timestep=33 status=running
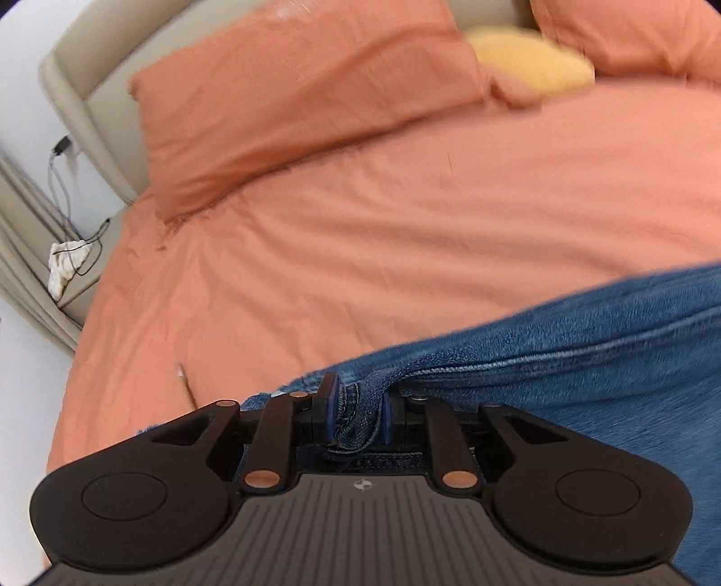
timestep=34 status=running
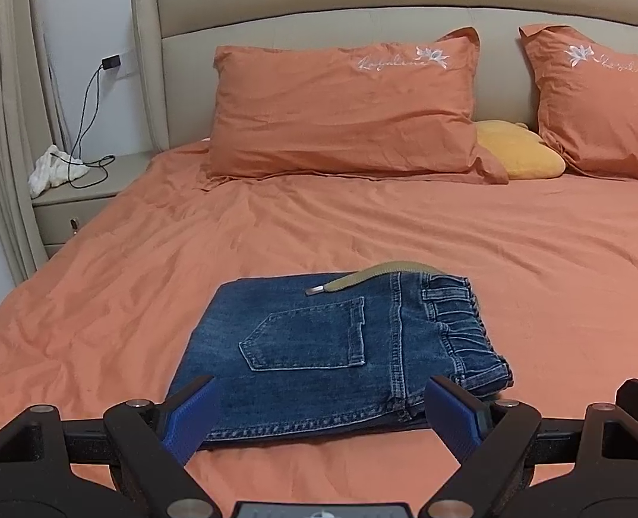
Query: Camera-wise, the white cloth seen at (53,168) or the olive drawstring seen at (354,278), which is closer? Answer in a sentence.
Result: Checking the white cloth seen at (53,168) against the olive drawstring seen at (354,278), the one with less depth is the olive drawstring.
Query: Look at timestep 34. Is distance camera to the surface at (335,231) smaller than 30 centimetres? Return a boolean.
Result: false
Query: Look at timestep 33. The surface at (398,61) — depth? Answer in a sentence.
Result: Looking through the camera, the surface at (398,61) is about 38.5 centimetres away.
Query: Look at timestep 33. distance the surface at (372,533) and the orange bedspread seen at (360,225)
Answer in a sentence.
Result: The orange bedspread seen at (360,225) lies at a distance from the surface at (372,533) of about 33.0 centimetres.
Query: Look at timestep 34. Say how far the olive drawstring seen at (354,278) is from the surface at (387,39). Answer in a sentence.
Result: The Euclidean distance from the olive drawstring seen at (354,278) to the surface at (387,39) measures 81.2 centimetres.
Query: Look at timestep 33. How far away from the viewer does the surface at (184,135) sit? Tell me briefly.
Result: The depth at the surface at (184,135) is 48.0 centimetres.
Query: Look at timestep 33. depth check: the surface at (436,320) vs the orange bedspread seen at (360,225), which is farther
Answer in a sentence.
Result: Seen from the camera, of the surface at (436,320) and the orange bedspread seen at (360,225) the further one is the orange bedspread seen at (360,225).
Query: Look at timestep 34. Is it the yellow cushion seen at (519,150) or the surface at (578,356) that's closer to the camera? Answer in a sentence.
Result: Of the yellow cushion seen at (519,150) and the surface at (578,356), the one in front from the camera's view is the surface at (578,356).
